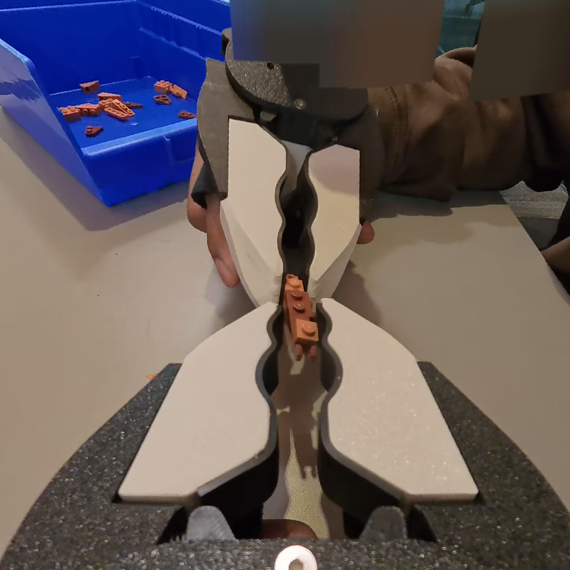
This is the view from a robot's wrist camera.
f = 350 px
Input: Out of the spot at pixel <419, 295> and the small brown lego assembly at <300, 316>, which is closer in?
A) the spot at pixel <419, 295>
B) the small brown lego assembly at <300, 316>
Output: B
Input: Out of the spot at pixel <16, 193> and the spot at pixel <418, 415>, which is closer in?
A) the spot at pixel <418, 415>
B) the spot at pixel <16, 193>
Output: A
Input: Out of the spot at pixel <248, 470> and the spot at pixel <392, 175>, which is closer in?
A) the spot at pixel <392, 175>
B) the spot at pixel <248, 470>
Output: B
Input: Out of the spot at pixel <458, 56> and the spot at pixel <401, 456>, which is closer in?
A) the spot at pixel <458, 56>
B) the spot at pixel <401, 456>
Output: B
